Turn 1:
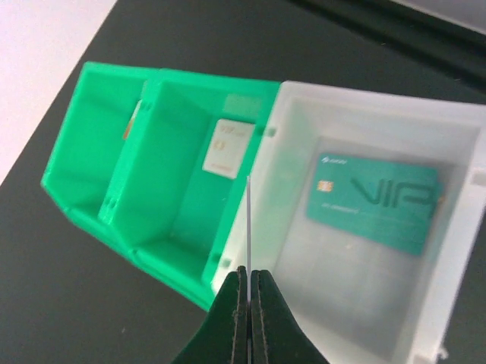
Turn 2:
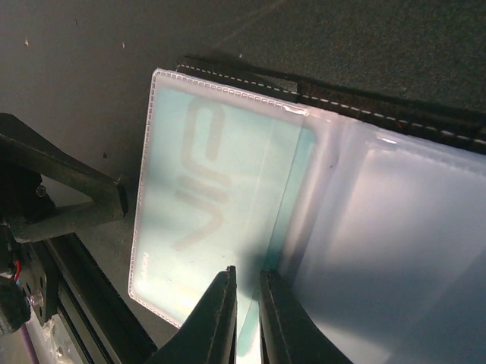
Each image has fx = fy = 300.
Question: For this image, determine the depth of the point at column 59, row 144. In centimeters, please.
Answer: 21.9 cm

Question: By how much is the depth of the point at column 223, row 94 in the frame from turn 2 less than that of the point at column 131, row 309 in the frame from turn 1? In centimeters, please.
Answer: 23.7 cm

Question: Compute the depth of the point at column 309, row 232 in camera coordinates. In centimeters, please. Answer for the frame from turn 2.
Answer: 7.7 cm

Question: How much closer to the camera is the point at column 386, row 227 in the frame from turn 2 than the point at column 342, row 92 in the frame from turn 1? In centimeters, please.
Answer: 10.9 cm

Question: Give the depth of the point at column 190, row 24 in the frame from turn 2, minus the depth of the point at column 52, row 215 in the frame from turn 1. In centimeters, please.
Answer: -32.3 cm

